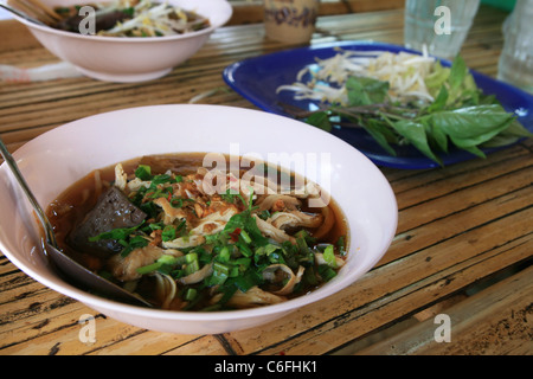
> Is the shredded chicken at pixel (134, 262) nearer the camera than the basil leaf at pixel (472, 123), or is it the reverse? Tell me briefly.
I'd say the shredded chicken.
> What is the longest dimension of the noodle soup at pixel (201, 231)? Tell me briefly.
It measures roughly 6 inches.
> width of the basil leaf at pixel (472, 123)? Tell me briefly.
Roughly 1 inch.
